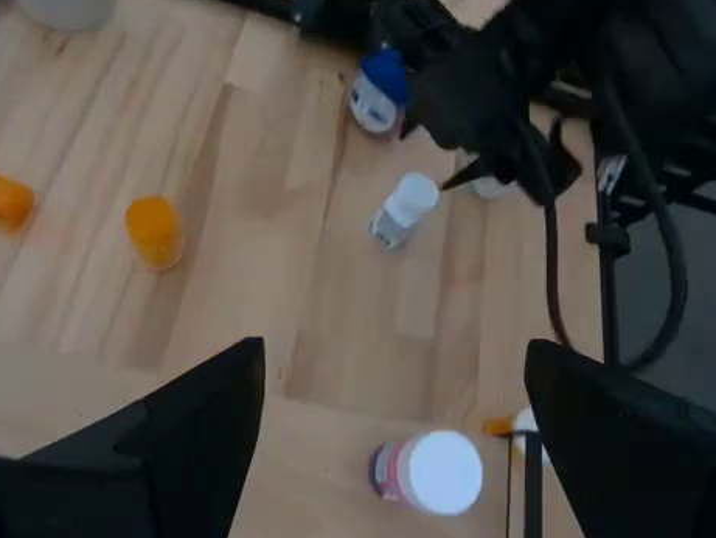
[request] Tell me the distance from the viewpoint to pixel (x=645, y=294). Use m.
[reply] About 1.712 m.
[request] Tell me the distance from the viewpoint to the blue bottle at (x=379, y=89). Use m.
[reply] About 0.526 m.
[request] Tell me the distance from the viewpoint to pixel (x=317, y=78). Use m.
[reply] About 0.600 m.
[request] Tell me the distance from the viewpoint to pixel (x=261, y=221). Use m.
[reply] About 0.513 m.
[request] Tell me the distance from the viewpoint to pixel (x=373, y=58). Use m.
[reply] About 0.519 m.
